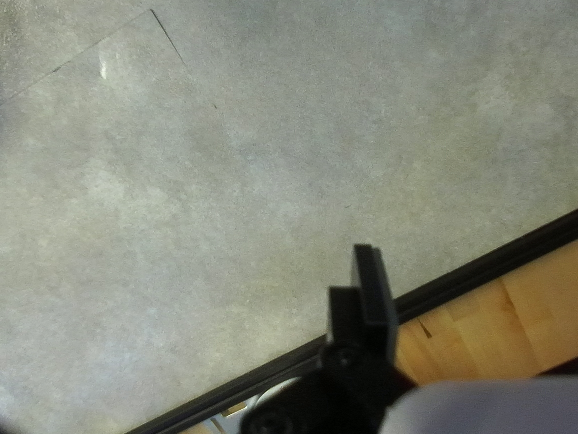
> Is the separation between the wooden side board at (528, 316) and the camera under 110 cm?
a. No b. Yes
b
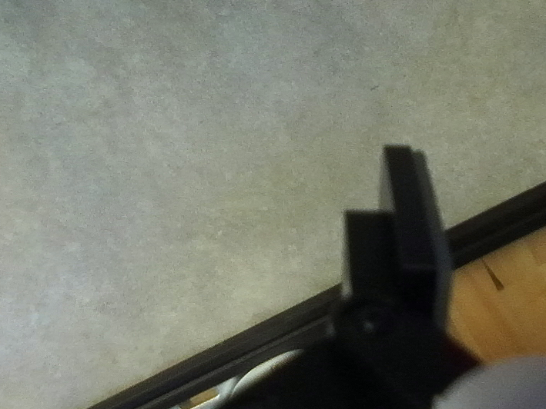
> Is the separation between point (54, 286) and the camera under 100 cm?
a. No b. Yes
b
